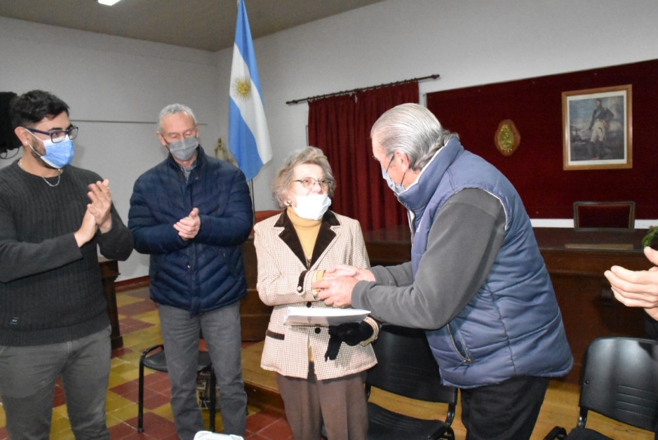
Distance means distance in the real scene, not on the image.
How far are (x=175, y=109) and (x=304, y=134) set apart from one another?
4812mm

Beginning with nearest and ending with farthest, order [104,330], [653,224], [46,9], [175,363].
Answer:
1. [104,330]
2. [175,363]
3. [653,224]
4. [46,9]

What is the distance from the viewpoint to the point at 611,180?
488cm

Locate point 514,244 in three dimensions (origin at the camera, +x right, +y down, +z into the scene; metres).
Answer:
(0.49, 0.06, 1.33)

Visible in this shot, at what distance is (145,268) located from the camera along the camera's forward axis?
721 centimetres

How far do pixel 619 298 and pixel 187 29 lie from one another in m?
6.88

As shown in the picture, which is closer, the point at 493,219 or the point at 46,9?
the point at 493,219

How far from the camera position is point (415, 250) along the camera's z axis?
1.45m

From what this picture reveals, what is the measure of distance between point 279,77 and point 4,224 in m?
6.04

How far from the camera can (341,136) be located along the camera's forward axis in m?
6.61

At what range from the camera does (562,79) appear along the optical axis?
5008mm

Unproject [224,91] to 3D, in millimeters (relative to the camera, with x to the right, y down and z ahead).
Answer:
(-1713, -2103, 8195)

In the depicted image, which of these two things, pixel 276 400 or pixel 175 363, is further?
pixel 276 400

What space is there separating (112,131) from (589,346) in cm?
651

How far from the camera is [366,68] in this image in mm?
6395

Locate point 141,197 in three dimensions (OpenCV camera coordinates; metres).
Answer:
(-0.90, -0.11, 2.41)

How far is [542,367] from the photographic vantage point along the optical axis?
4.43 feet

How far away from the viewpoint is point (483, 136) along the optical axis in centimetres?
557

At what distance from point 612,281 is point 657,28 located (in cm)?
458

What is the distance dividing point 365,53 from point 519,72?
2.00m

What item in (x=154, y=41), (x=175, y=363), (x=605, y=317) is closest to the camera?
(x=175, y=363)

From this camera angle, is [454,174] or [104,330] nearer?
[454,174]

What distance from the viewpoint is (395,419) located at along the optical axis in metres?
2.03
